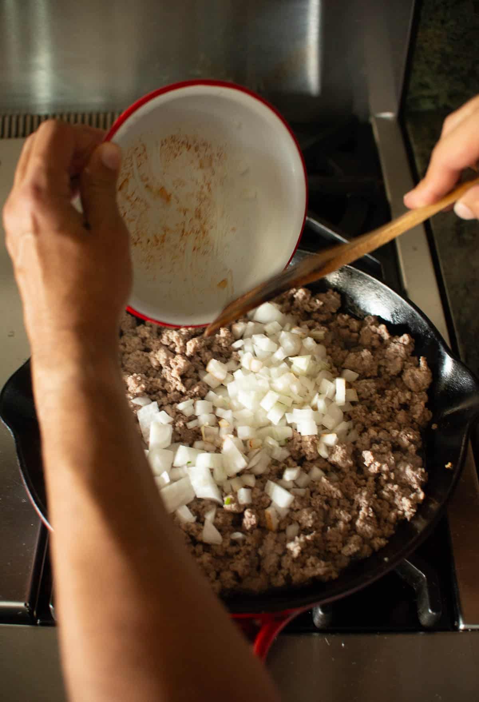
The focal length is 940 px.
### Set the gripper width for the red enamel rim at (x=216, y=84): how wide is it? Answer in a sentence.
To fit around the red enamel rim at (x=216, y=84), the fingers should spread 6.1 in.

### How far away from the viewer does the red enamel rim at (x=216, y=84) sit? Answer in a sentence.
The estimated depth of the red enamel rim at (x=216, y=84) from the camera is 24.6 in.

